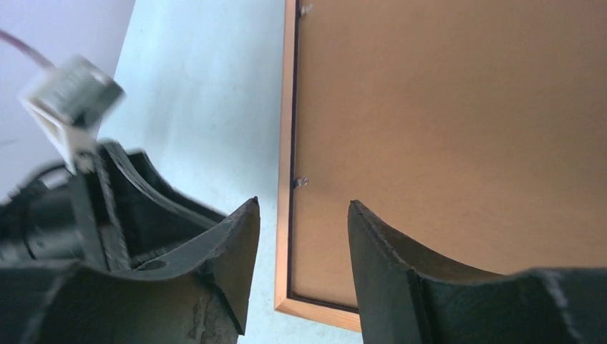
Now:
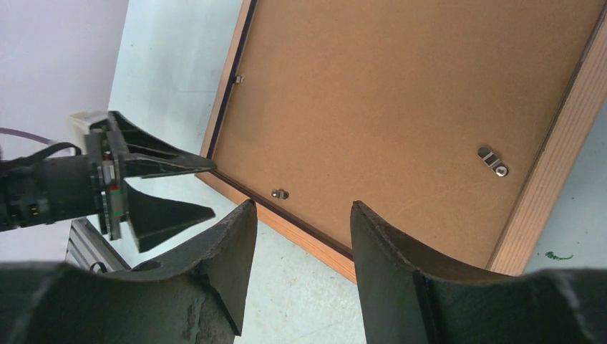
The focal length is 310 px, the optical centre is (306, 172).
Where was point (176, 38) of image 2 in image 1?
[192, 29]
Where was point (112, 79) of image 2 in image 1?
[115, 64]
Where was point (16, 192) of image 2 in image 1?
moved
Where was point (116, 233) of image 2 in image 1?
moved
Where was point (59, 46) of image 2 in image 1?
[63, 25]
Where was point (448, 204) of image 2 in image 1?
[467, 205]
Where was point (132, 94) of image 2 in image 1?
[138, 81]
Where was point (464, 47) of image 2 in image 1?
[489, 63]
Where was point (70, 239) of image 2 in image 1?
hidden
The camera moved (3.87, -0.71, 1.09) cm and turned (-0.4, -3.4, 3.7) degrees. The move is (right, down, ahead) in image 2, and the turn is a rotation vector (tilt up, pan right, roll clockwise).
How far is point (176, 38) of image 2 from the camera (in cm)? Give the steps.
In image 1: (192, 29)
Lens distortion: small
Without the rotation = (192, 29) rotated by (0.4, 3.4, -3.7) degrees = (203, 36)
Parallax in x = 203 − 176 = 27 px
Pixels from centre = 203 − 306 = -103 px
Depth = (focal length × move right − pixels from centre × move ahead) ÷ parallax = (310 × 3.87 − (-103) × 1.09) ÷ 27 = (1199.7 − (-112.27)) ÷ 27 = 1311.97 ÷ 27 = 48.6 cm
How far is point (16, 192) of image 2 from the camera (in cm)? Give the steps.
In image 1: it moved, so can't triangulate
Estimated depth ≈ 24.0 cm
